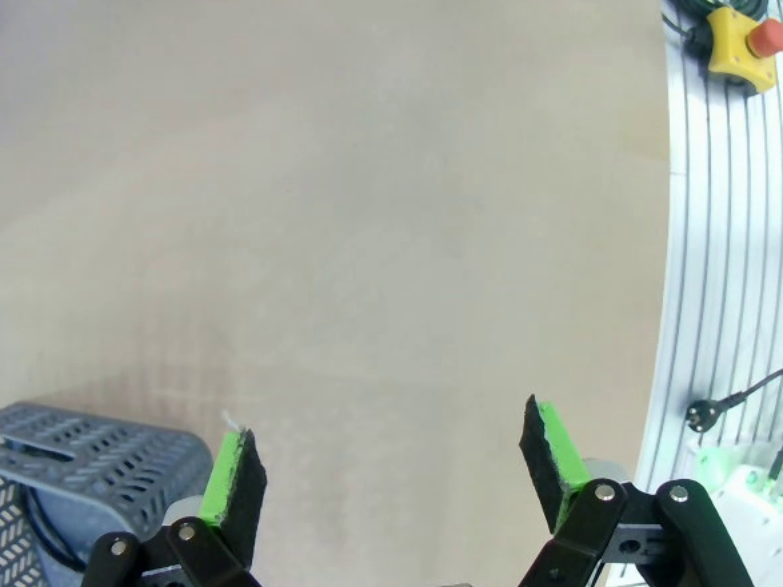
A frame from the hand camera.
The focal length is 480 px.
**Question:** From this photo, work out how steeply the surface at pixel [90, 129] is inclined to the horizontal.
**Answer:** 0 deg

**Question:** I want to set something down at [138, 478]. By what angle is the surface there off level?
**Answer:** 85 deg

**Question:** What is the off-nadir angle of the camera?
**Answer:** 5 deg

